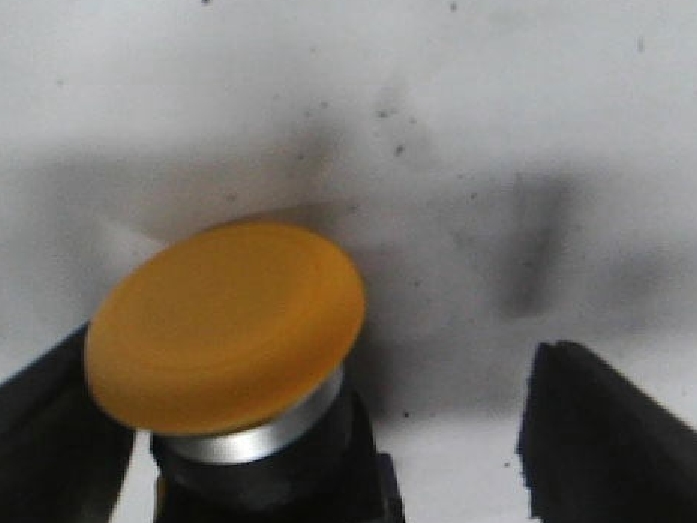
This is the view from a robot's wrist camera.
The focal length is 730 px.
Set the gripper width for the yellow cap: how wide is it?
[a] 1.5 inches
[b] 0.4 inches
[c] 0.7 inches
[a] 1.5 inches
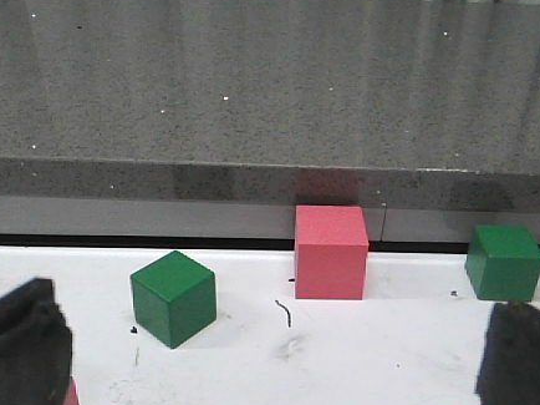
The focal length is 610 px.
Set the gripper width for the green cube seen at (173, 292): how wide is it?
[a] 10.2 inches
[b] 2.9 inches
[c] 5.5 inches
[b] 2.9 inches
